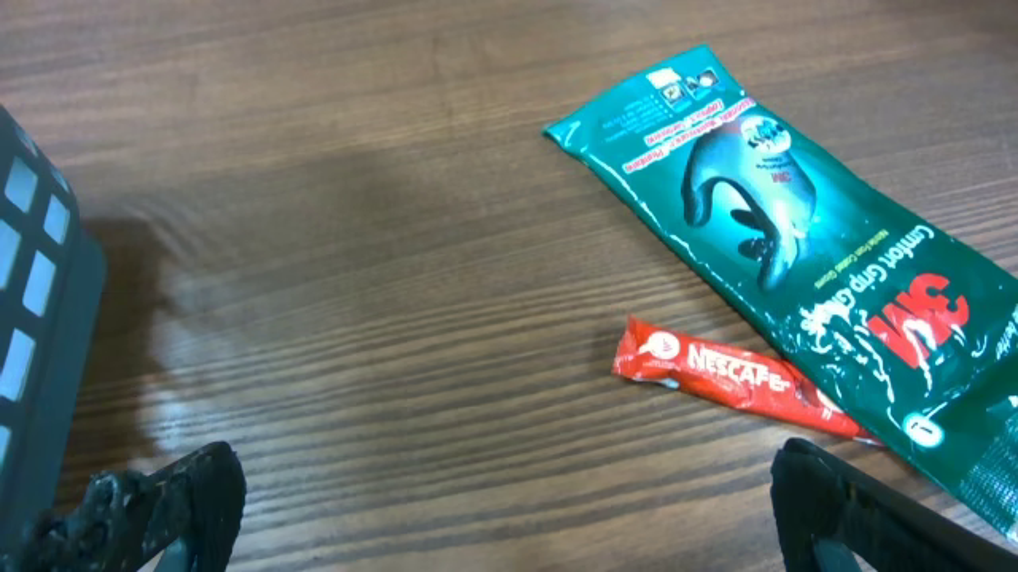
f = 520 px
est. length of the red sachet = 107 mm
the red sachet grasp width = 28 mm
